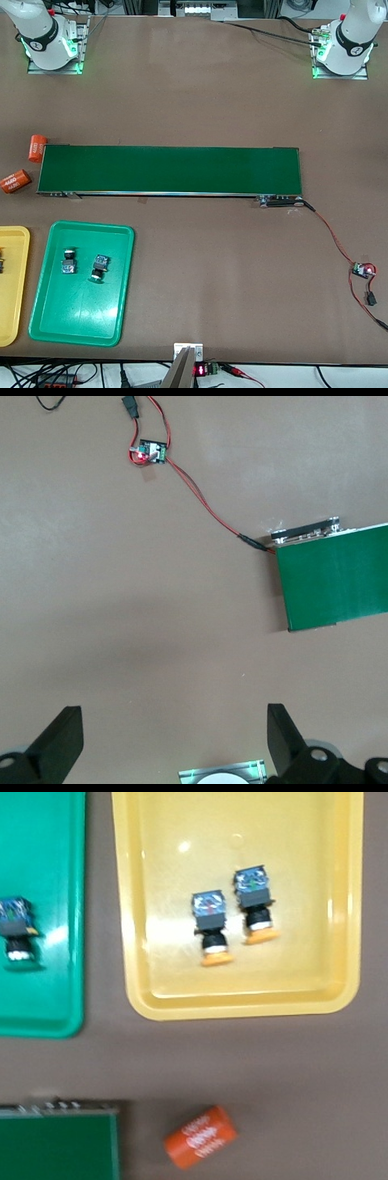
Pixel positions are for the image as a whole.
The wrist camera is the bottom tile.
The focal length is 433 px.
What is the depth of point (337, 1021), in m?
0.53
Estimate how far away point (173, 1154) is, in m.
0.53
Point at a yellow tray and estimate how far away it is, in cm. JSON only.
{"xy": [237, 994], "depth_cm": 51.8}
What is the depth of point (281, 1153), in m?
0.56
